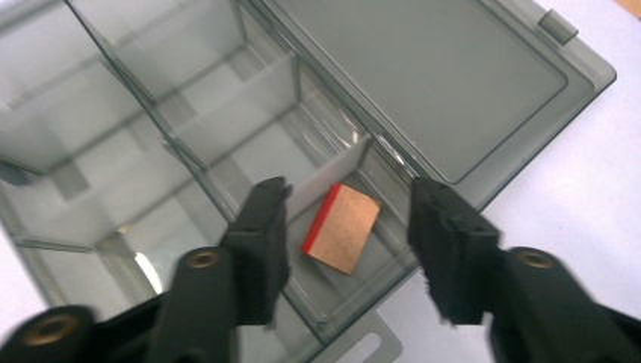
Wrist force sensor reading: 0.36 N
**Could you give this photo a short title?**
Gripper over a divided organizer

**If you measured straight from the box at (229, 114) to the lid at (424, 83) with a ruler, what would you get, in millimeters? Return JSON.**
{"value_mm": 105}

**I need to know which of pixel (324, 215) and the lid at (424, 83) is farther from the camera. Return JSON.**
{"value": "lid at (424, 83)"}

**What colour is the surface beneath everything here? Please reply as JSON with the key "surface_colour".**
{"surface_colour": "white"}

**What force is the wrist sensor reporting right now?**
The wrist sensor is reporting a force of 0.36 N.

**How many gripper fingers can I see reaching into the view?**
Two

